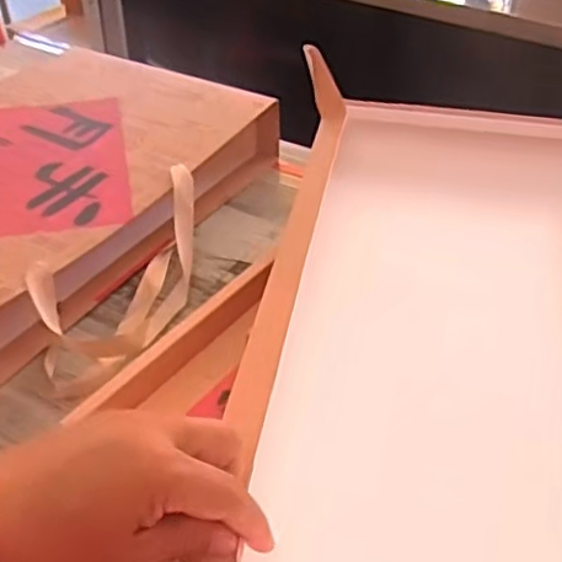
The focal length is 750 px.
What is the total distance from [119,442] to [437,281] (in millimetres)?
292

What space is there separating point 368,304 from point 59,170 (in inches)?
14.19

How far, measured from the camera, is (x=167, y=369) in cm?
56.0

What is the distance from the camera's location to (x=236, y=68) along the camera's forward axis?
2485 mm

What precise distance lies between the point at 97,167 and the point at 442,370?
40.6 centimetres

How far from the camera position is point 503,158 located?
27.12 inches

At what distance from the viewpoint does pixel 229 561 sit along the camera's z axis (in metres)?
0.388

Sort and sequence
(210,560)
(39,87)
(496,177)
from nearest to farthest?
(210,560)
(496,177)
(39,87)

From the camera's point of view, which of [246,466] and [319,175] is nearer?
[246,466]

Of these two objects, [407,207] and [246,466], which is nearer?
[246,466]

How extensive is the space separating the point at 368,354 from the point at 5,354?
0.297 m

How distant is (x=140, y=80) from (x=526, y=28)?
1.979ft

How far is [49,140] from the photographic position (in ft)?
2.535

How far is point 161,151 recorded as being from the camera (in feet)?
2.457

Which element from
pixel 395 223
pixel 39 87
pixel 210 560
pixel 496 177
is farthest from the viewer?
pixel 39 87

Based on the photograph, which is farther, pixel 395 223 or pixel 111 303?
pixel 111 303

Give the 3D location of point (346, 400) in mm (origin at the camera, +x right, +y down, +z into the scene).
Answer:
(44, 80, 505)

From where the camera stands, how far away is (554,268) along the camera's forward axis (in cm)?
56.3

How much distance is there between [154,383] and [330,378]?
130 millimetres

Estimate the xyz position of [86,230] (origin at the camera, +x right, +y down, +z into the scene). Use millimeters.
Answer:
(-171, -45, 671)

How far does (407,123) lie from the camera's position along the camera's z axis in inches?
28.53

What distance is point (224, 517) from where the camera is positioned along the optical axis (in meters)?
0.373

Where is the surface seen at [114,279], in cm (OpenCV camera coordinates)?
(-15.2, -0.2, 69.8)
